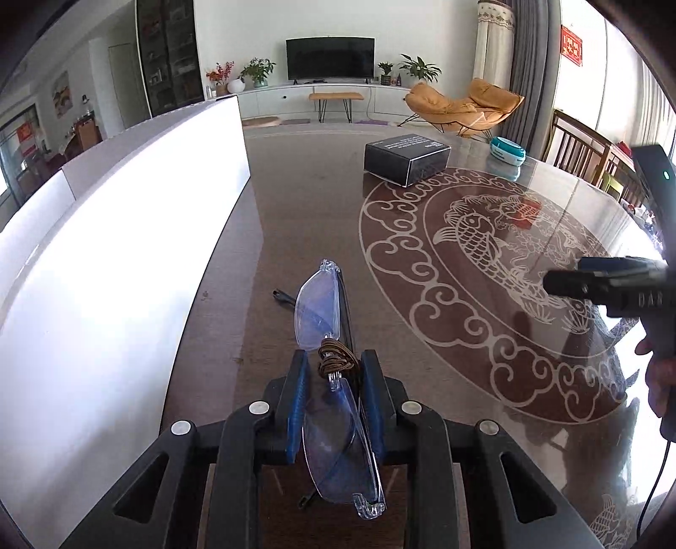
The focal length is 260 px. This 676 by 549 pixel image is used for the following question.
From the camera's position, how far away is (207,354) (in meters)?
0.14

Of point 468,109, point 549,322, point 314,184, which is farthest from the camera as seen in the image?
point 468,109

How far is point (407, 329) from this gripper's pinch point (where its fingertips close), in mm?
49

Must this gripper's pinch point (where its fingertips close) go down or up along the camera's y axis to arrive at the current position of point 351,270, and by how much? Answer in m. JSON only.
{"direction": "up", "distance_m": 0.050}

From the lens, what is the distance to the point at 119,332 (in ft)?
0.28

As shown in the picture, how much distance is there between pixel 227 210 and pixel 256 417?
19.8 cm

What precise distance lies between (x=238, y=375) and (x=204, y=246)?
10.1cm

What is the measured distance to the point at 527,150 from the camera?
1.69 meters

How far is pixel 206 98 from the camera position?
203.6 cm

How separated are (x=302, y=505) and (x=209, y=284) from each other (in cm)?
14.9

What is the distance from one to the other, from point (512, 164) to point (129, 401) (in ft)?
1.88

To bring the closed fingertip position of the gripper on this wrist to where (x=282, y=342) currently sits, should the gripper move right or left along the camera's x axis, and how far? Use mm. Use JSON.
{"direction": "left", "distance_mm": 27}

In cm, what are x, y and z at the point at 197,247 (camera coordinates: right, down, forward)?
(-9.4, -3.3, 16.4)

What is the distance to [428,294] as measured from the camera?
6.36 inches

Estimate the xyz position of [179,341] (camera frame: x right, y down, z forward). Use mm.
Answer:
(-94, 30, 139)

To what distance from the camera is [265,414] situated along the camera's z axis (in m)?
0.07

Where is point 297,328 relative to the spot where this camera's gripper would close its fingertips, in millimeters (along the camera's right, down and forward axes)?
(-17, -17, 0)

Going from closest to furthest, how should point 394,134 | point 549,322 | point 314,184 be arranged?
point 549,322 → point 314,184 → point 394,134

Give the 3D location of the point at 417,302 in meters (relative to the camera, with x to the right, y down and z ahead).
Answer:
(0.054, 0.006, 0.158)

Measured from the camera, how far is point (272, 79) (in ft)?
6.71

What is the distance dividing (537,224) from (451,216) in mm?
127

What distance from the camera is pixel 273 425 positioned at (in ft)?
0.23

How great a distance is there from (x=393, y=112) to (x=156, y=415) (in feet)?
9.47

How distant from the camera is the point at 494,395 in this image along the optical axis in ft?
0.38

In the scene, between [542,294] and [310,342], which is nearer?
[310,342]

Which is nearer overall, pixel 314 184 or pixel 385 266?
pixel 385 266

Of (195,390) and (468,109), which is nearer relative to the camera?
(195,390)
